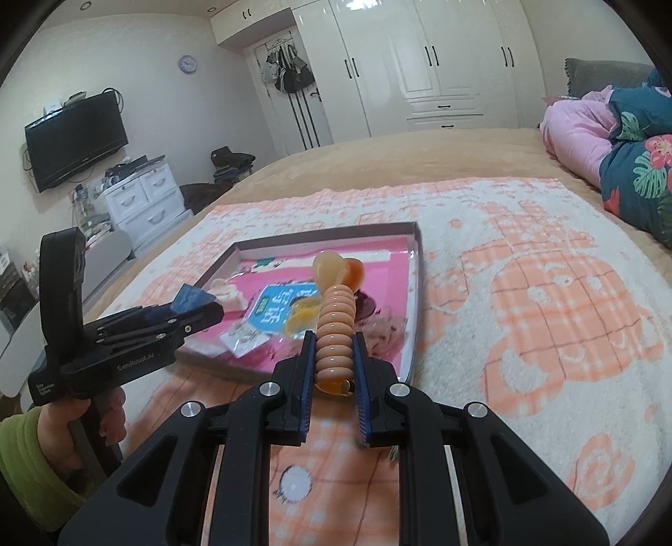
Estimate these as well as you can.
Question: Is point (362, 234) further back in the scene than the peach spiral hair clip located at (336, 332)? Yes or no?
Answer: yes

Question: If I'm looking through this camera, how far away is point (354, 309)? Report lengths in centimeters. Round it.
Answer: Approximately 13 cm.

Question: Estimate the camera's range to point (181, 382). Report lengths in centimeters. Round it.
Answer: Roughly 24 cm.

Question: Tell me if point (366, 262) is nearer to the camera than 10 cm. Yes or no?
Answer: no

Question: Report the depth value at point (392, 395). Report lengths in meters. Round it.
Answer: It's about 0.07 m away.

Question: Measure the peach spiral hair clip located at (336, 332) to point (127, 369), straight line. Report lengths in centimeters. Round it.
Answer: Roughly 13 cm.

